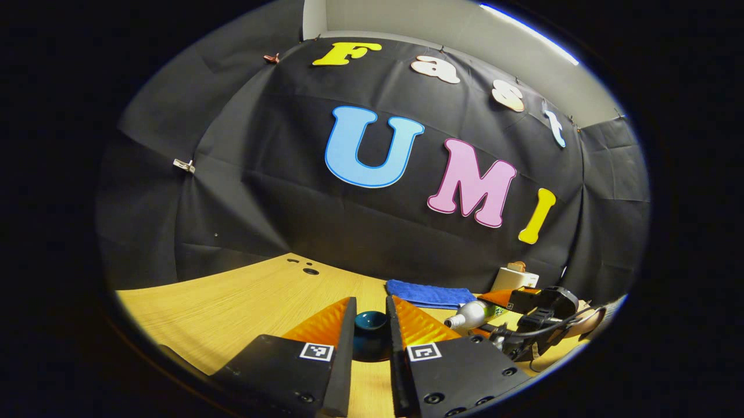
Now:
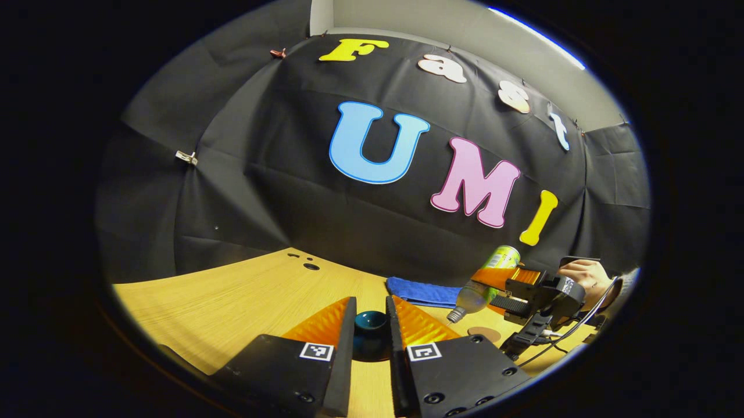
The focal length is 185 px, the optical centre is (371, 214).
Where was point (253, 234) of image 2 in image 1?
[252, 241]
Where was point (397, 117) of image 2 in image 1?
[392, 120]
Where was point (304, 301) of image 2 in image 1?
[304, 305]
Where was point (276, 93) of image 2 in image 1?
[271, 100]
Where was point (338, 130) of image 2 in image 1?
[333, 135]
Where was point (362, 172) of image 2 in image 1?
[358, 176]
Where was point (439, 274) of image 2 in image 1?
[439, 276]
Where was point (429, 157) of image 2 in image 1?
[425, 159]
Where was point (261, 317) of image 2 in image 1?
[262, 321]
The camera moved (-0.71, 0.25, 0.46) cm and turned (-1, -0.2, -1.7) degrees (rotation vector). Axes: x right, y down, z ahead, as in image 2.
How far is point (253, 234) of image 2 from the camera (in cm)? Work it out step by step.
Match in image 1: (252, 241)
Lens distortion: too large to triangulate
Depth ≈ 58.6 cm
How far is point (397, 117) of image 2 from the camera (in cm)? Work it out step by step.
Match in image 1: (392, 120)
Lens distortion: too large to triangulate
Depth ≈ 59.2 cm
